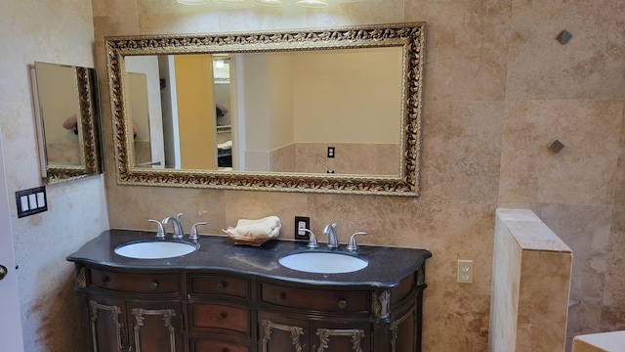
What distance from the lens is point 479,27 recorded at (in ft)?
6.59

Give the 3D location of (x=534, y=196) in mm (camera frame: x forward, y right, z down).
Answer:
(2055, 1058, 95)

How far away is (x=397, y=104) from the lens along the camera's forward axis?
2.14m

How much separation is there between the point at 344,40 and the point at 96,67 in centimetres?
144

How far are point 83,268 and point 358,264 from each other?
1.36m

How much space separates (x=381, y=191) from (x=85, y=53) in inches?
70.8

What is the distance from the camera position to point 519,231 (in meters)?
1.65

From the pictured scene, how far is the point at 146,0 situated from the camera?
7.77 ft

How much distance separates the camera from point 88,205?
2.45 m

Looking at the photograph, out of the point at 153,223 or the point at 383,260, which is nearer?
the point at 383,260

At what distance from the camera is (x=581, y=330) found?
6.75ft

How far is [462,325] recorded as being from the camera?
2.20 m

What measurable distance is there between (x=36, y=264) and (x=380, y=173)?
1.78 meters

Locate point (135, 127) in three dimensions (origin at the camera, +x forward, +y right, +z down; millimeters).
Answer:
(2506, -1030, -281)

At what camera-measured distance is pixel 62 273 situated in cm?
230

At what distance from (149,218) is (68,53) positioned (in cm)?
100

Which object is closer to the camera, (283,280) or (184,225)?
(283,280)

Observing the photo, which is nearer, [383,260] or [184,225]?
[383,260]

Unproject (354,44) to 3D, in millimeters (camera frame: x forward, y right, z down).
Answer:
(2141, 211, -652)

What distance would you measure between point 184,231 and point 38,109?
966mm

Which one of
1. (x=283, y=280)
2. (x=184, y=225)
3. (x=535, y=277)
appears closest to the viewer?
(x=535, y=277)

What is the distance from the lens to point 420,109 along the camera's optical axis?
2098 millimetres

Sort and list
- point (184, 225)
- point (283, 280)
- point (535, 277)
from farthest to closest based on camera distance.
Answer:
point (184, 225)
point (283, 280)
point (535, 277)
